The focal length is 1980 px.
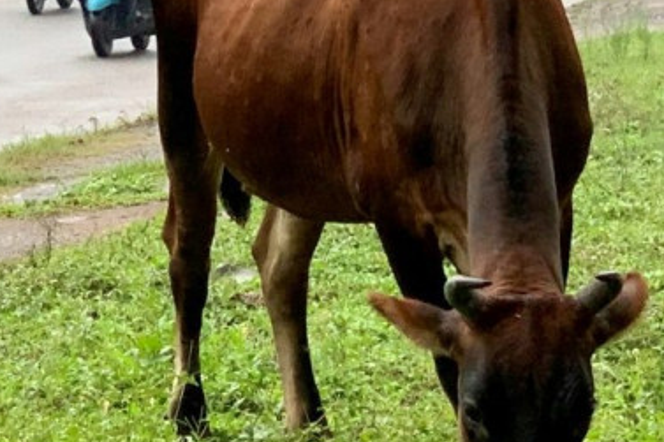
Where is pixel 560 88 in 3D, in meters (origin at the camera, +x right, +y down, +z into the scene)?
(0.53, -0.31, 4.62)

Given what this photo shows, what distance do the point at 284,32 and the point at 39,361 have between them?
1874mm

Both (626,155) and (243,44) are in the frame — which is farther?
(626,155)

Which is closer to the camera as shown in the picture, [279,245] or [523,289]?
[523,289]

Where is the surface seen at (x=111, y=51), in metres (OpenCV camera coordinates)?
(-2.13, -1.64, 19.06)

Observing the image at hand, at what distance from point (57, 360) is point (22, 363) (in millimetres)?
151

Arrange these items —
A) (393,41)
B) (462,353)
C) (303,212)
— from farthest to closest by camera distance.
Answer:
(303,212) → (393,41) → (462,353)

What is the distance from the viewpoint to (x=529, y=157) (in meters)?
4.27

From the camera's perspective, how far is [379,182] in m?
4.77

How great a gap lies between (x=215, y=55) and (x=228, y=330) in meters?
1.71

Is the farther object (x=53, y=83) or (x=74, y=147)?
(x=53, y=83)

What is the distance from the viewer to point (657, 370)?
6222 mm

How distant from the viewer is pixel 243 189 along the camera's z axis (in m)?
6.32

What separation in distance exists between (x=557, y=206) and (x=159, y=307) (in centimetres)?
333

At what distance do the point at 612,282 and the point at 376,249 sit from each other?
450 centimetres

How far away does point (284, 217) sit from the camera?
620 cm

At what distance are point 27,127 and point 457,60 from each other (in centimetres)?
963

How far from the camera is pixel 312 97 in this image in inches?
203

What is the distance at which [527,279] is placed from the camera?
4.06 metres

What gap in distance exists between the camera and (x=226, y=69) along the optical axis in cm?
554

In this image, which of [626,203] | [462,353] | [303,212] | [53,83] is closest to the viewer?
[462,353]

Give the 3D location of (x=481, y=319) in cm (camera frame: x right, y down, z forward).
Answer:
(30, 19, 391)

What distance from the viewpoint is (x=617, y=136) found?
1127 centimetres
